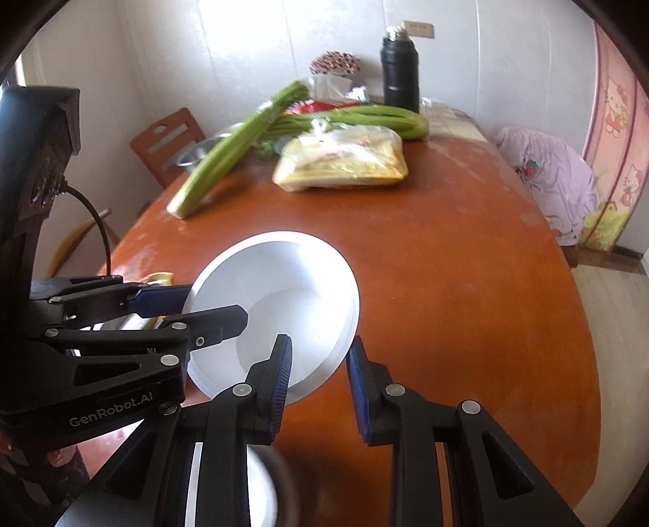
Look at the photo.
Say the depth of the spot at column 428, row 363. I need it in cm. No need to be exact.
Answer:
about 21 cm
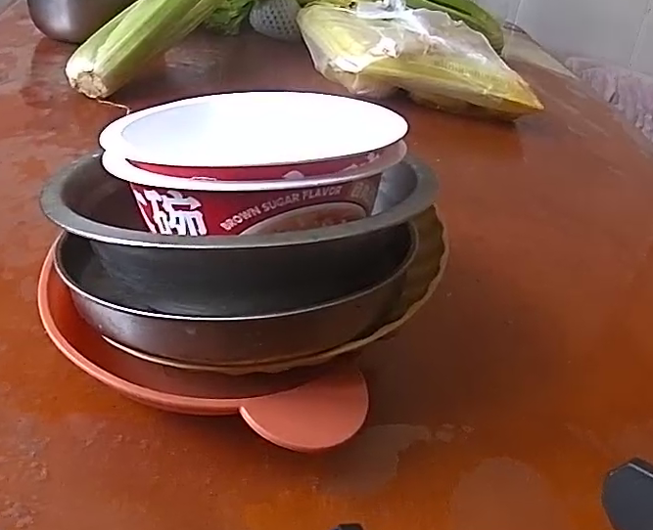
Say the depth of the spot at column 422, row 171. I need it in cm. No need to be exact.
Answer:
about 22 cm
